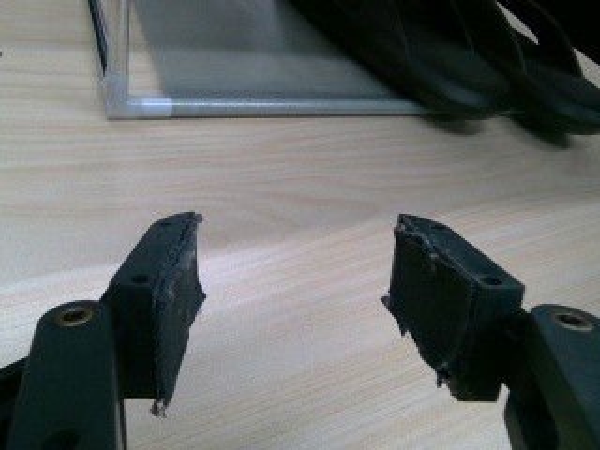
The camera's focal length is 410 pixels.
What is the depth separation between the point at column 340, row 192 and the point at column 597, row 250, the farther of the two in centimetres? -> approx. 5.0 centimeters
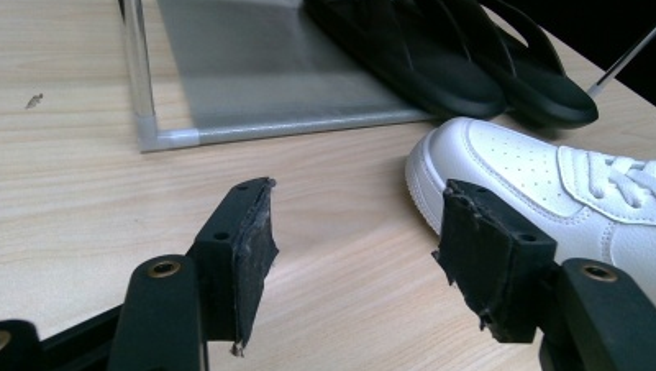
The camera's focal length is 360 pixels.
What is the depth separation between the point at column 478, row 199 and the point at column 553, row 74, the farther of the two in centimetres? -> approx. 28.5 centimeters
